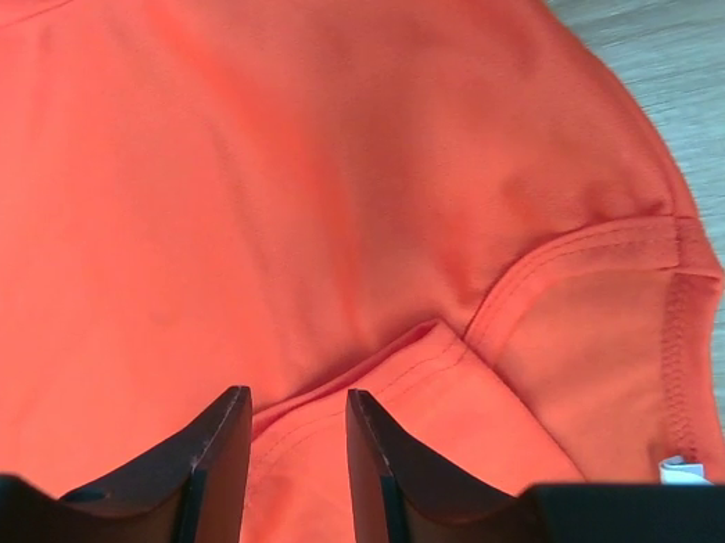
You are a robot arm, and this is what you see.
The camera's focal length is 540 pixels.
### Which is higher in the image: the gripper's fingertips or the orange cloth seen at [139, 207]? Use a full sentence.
The orange cloth seen at [139, 207] is higher in the image.

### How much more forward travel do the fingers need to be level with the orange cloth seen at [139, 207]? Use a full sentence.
Only counting the approach direction, the orange cloth seen at [139, 207] is forward of the fingertip plane by 78 millimetres.

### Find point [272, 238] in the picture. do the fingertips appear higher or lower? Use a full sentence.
In the picture, the fingertips appear lower than point [272, 238].

